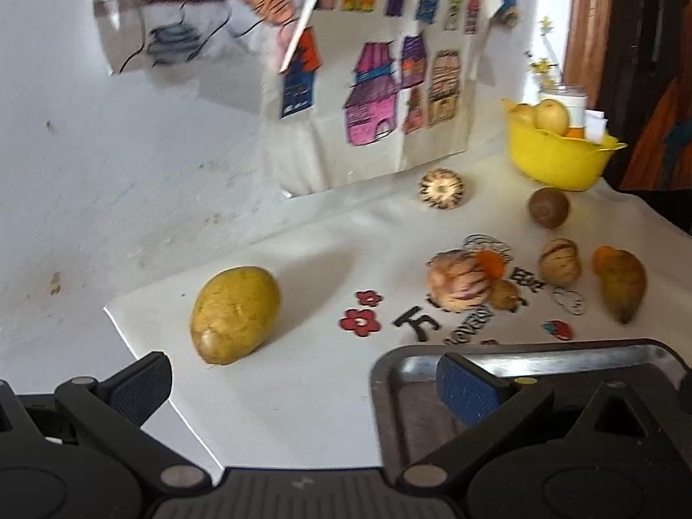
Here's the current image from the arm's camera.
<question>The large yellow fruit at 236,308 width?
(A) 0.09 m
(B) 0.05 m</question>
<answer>(B)</answer>
